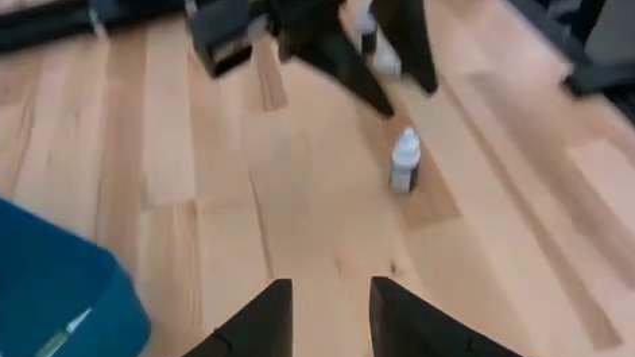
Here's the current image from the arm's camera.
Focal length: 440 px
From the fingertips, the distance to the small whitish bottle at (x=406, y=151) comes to 191 millimeters.
